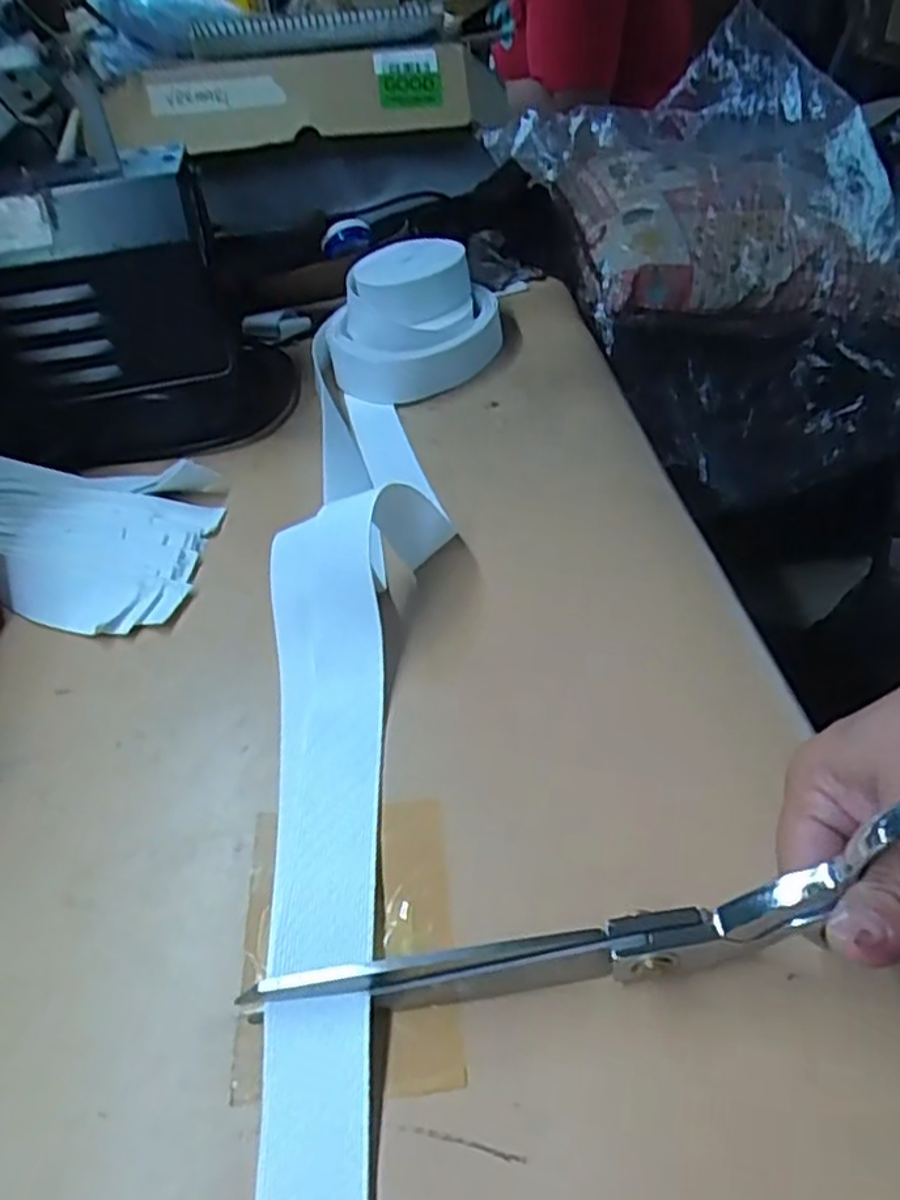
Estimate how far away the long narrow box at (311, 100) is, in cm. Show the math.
Edge pixels: (107, 119), (467, 79)
True size: about 28.1 cm
Apparent size = sqrt((467 - 107)^2 + (119 - 79)^2) = 362 px
Focal length: about 790 px
Distance = focal length * true size / apparent size = 790 * 28.1 / 362 = 61.3 cm
